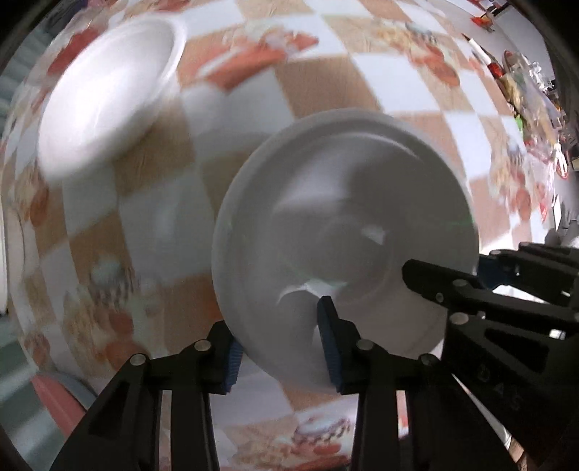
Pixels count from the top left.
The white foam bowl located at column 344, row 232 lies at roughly 127 mm from the camera.
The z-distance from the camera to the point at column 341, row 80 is 123 mm.
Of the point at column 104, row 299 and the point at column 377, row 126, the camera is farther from the point at column 104, row 299.
